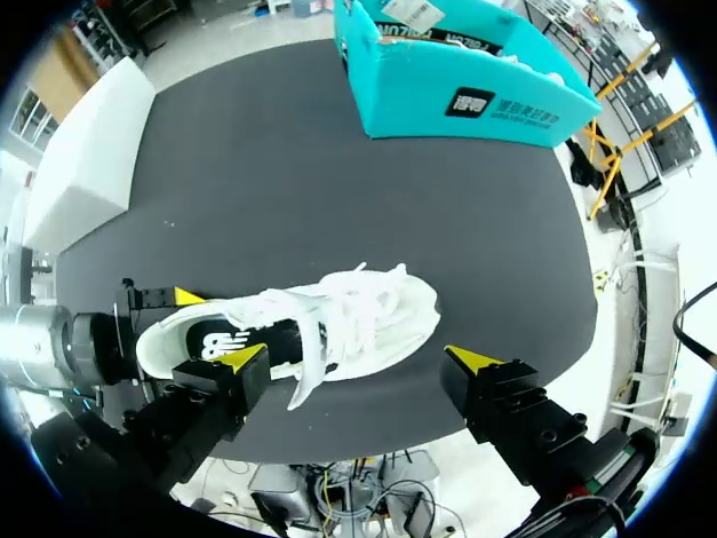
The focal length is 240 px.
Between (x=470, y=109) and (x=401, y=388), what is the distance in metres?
0.356

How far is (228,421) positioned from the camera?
0.214 feet

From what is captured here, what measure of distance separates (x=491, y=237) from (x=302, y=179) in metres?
0.255

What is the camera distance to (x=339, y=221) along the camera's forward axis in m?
0.276

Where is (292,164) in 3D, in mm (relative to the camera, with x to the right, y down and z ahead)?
(-84, -133, 280)

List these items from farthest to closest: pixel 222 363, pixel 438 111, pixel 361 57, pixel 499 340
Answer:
pixel 499 340 → pixel 438 111 → pixel 361 57 → pixel 222 363

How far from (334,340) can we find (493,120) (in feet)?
1.130

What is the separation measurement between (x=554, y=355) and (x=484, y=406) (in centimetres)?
35.6

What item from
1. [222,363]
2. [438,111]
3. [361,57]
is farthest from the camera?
[438,111]

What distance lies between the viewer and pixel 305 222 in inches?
10.75

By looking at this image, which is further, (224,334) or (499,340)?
(499,340)

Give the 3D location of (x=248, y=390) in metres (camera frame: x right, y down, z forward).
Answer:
(-0.046, 0.051, 0.084)

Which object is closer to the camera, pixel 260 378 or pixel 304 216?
pixel 260 378

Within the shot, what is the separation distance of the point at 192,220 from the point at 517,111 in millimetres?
468

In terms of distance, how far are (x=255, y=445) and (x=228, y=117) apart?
1.569ft

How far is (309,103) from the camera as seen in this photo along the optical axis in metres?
0.292

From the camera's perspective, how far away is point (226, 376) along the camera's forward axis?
2.73 inches

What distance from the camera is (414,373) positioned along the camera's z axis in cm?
26.2

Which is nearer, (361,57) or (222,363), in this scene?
(222,363)

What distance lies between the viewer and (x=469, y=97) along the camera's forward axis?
0.212 metres

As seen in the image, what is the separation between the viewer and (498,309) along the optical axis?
10.90 inches

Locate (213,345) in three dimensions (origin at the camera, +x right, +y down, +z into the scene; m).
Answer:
(-0.151, 0.080, 0.211)

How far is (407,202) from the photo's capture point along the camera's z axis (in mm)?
284
